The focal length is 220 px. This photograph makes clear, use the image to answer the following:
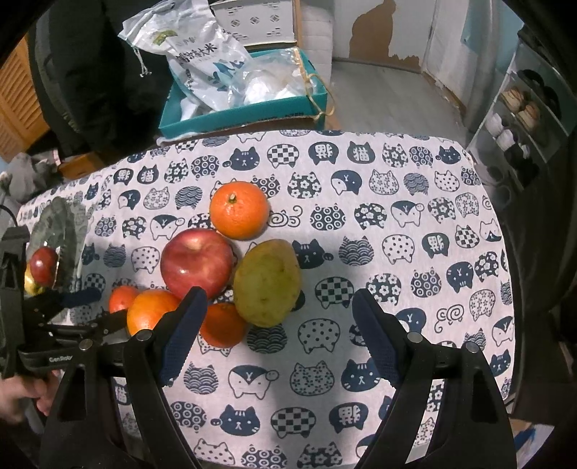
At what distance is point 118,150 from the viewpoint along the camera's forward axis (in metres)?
0.694

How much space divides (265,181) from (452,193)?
25.9 cm

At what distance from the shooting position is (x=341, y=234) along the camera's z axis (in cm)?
24.6

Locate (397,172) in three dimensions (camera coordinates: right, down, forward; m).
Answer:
(0.160, -0.082, 0.261)

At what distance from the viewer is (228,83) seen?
0.392 meters

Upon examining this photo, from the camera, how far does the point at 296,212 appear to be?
0.261m

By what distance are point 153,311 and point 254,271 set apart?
0.327 feet

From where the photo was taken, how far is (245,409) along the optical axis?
6.37 inches

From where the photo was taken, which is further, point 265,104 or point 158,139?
point 158,139

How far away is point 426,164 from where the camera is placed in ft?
0.843

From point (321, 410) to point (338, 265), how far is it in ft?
0.502

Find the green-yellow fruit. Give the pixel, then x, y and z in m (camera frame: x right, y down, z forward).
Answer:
(267, 281), at (-0.009, 0.038, 0.171)

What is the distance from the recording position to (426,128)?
0.825 m

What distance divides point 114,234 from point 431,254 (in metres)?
0.411

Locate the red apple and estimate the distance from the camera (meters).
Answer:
(197, 263), 0.180 meters

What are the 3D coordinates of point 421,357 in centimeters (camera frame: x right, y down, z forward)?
(5.1, 4.4, 5.8)

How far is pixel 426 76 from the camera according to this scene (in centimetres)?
104.9

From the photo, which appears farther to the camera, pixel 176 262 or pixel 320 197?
pixel 320 197

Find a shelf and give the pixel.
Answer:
[519, 119]

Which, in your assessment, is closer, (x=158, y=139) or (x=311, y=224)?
(x=311, y=224)
